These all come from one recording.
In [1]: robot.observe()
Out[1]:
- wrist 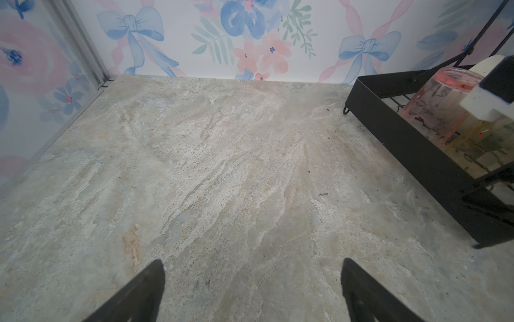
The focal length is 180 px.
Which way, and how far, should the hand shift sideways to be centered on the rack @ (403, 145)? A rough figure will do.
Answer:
Right by 0.23m.
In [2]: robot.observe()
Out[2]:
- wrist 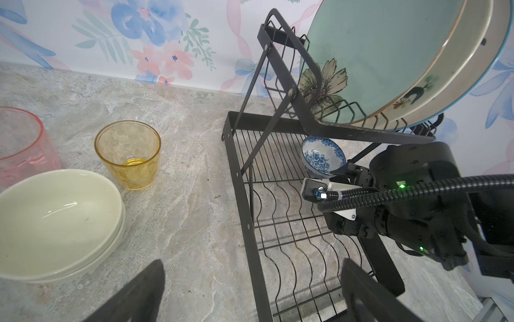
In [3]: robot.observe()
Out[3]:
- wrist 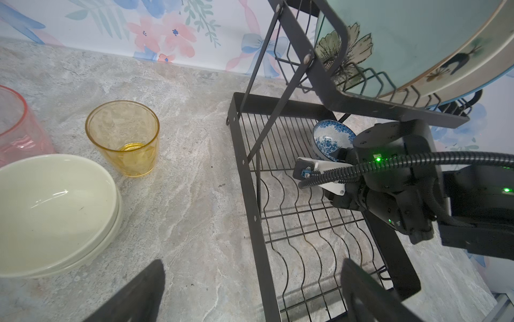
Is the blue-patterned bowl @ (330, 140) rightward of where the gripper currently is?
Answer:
Yes.
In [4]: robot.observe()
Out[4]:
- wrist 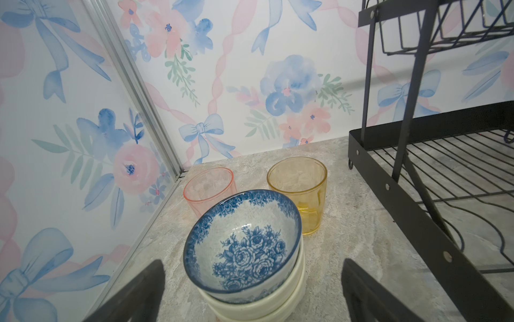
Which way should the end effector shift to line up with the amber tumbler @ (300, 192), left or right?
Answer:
Right.
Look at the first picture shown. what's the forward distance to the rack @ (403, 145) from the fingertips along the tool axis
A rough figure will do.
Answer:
~0.19m.
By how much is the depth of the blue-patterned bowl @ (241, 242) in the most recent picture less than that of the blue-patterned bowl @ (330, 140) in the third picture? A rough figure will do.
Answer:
0.24m.
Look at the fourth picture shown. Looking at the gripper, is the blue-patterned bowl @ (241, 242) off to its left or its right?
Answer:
Left.
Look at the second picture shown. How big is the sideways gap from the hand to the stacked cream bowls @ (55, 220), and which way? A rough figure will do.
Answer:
Left by 0.25m.
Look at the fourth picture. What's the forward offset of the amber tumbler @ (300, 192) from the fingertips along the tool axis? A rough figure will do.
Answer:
~0.12m.
